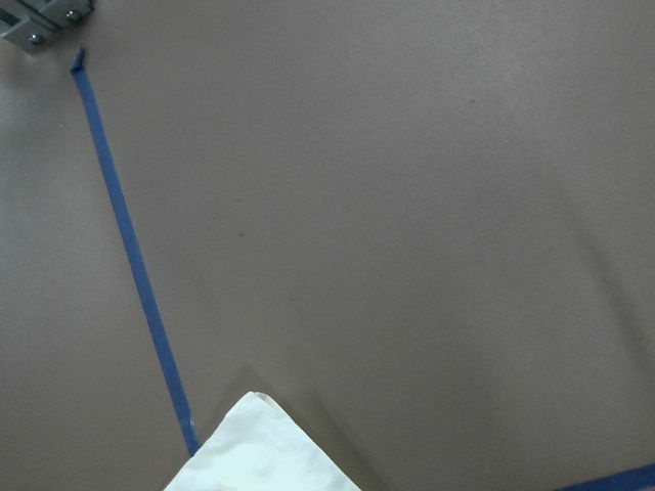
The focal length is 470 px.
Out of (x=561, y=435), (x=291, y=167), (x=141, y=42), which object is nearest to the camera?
(x=561, y=435)

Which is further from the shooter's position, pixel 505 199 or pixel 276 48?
pixel 276 48

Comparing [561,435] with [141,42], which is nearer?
[561,435]

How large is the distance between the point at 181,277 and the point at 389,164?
0.146 metres

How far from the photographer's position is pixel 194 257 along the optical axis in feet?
0.970

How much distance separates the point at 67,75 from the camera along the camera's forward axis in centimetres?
33.4

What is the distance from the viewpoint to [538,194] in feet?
0.798

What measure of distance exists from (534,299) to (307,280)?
12.2 centimetres

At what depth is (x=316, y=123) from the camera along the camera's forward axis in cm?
28.0

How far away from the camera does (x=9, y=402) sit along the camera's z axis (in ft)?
1.074

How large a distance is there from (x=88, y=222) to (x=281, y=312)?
15.2 centimetres

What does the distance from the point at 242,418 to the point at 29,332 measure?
17.2 cm

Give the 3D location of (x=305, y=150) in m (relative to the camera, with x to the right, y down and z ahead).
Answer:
(-0.014, -0.055, 0.281)

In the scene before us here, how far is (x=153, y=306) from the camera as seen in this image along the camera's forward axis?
0.302 metres

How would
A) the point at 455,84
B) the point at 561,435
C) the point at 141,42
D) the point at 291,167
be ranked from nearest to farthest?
the point at 561,435, the point at 455,84, the point at 291,167, the point at 141,42

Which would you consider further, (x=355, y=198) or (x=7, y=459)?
(x=7, y=459)

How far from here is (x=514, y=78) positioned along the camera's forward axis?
25.1 centimetres

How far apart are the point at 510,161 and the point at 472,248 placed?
5.0cm

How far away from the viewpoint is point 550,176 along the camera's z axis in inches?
9.55

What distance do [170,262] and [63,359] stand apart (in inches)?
4.06

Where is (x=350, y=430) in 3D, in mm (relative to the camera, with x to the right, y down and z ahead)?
(12, 103, 261)

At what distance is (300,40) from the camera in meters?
0.286

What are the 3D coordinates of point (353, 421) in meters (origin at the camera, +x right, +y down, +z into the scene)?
(0.014, 0.098, 0.261)
